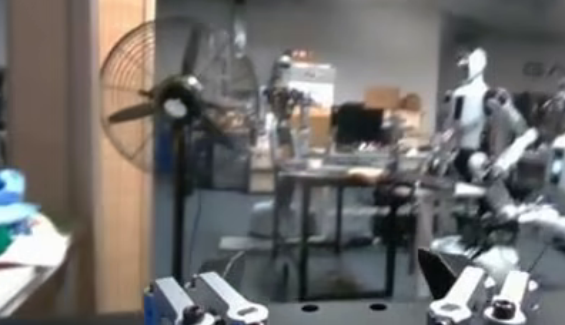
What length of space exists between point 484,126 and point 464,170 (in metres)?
0.30

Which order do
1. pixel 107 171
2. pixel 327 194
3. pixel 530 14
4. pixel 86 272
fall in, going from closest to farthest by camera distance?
pixel 86 272 → pixel 107 171 → pixel 327 194 → pixel 530 14

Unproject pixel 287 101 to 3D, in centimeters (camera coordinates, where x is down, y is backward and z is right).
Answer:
(-55.7, -430.3, 5.2)

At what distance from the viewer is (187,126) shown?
4.696 ft

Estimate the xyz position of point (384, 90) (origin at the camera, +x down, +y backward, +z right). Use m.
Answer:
(-1.141, -7.304, 1.620)

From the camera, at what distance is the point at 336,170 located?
241.0cm

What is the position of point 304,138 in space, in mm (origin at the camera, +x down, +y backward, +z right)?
(-220, -4342, 211)

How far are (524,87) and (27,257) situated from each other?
7.54 metres

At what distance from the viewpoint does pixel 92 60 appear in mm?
995

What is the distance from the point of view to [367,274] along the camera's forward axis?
3.16 metres

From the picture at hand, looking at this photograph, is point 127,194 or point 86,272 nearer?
point 86,272

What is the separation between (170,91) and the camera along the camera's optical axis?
1.36 metres

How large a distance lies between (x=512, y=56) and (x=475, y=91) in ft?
16.12

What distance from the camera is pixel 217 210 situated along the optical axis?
496.8 cm

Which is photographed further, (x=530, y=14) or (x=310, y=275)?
(x=530, y=14)

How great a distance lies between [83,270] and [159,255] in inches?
94.90

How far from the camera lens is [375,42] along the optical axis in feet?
23.87

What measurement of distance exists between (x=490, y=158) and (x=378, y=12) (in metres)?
5.03

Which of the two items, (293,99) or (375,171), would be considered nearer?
(375,171)

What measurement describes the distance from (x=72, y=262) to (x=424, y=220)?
1.27m

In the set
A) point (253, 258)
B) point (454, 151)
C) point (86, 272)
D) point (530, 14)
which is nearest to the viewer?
point (86, 272)

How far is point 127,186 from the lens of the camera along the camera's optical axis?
1.85 meters

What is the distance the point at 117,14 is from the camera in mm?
1726
